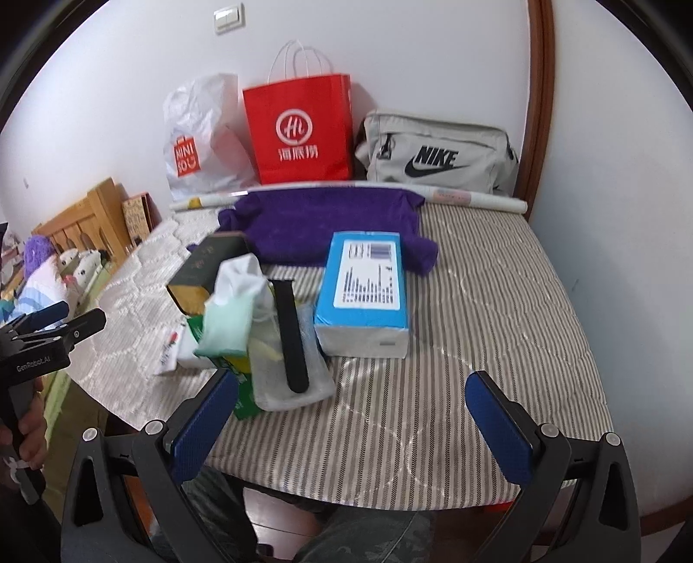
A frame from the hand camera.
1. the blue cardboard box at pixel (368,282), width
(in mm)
That'd be about 90 millimetres.
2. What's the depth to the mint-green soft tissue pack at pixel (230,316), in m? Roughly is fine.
That's 0.24 metres.
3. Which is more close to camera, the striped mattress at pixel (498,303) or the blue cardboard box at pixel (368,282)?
I'd say the blue cardboard box.
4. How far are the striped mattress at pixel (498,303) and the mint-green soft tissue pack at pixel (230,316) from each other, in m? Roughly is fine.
My estimate is 0.34 metres.
